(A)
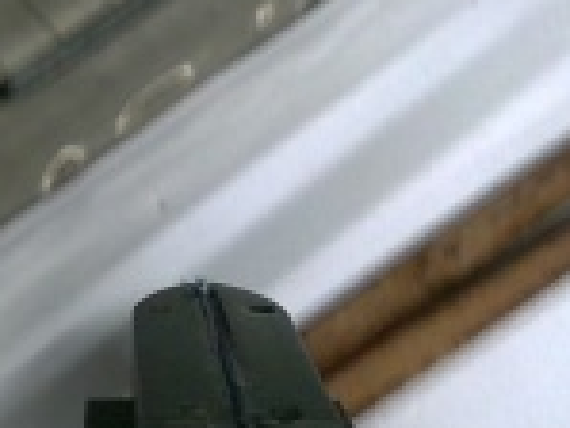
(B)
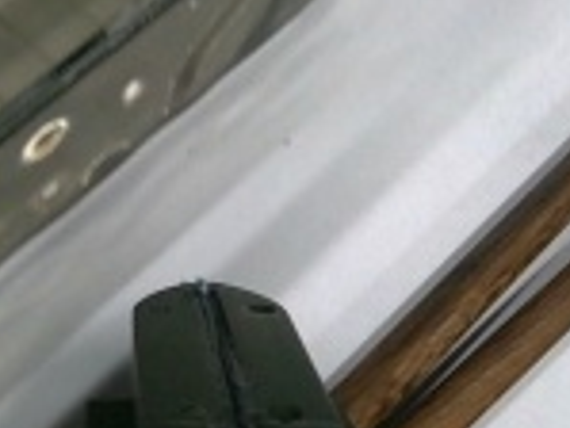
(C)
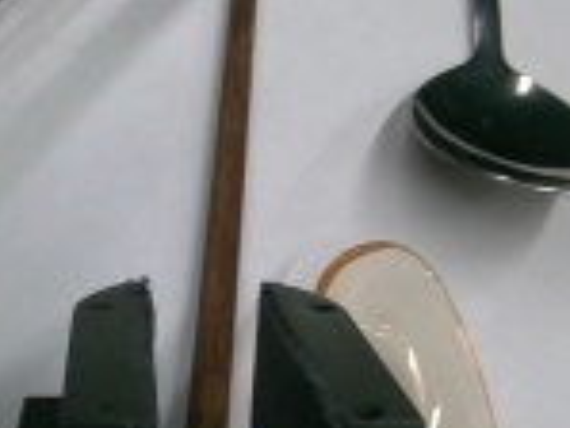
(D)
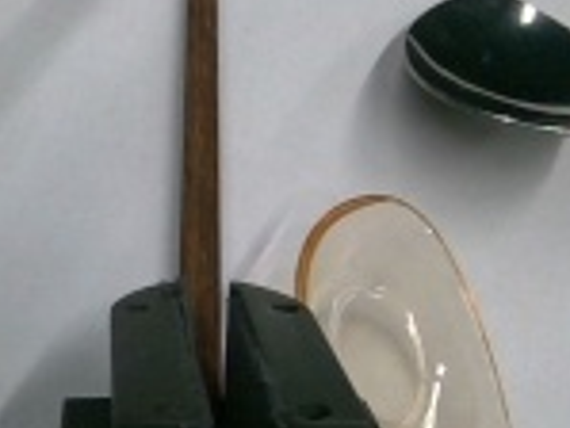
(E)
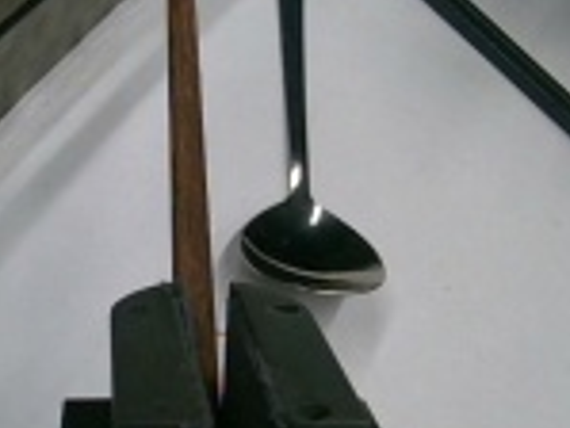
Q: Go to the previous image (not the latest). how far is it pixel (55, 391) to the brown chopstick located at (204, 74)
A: 6 centimetres.
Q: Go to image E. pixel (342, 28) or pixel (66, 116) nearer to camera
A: Pixel (66, 116).
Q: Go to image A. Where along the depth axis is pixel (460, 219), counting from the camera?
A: 13 centimetres.
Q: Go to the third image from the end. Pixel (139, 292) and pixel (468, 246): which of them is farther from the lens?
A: Pixel (468, 246).
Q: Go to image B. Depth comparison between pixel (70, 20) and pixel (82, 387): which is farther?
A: Pixel (70, 20).
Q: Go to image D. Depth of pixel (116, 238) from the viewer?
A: 12 centimetres.
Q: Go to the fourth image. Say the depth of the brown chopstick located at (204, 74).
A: 14 centimetres.
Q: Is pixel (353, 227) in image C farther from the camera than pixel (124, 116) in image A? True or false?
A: True.
